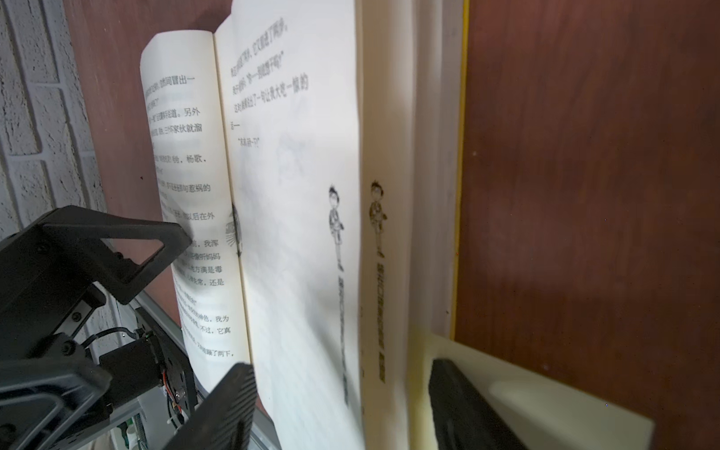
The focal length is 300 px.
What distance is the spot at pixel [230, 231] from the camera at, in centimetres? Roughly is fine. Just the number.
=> 18
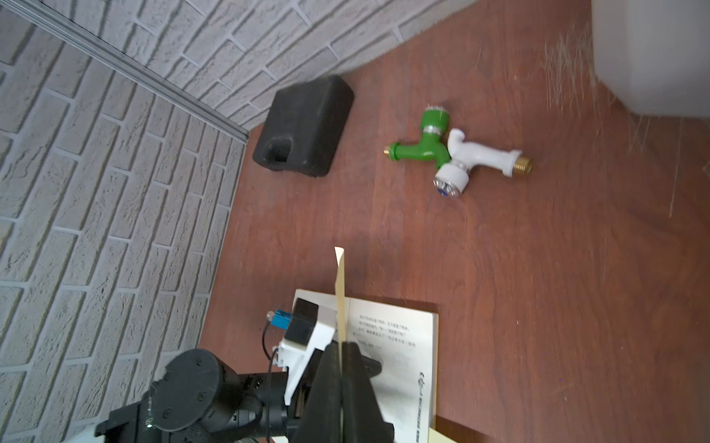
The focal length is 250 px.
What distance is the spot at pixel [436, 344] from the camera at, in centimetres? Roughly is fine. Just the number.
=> 30
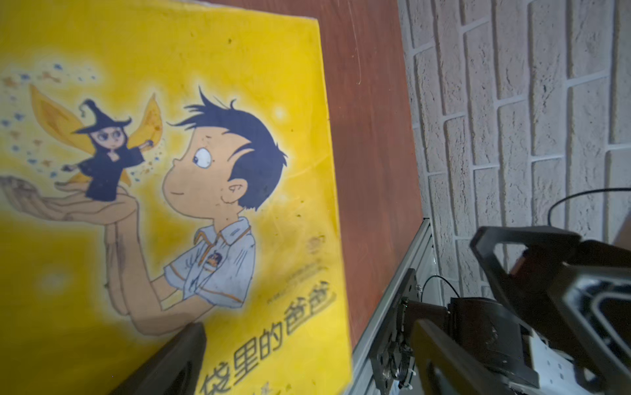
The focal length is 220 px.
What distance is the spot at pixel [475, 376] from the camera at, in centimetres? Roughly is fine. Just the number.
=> 6
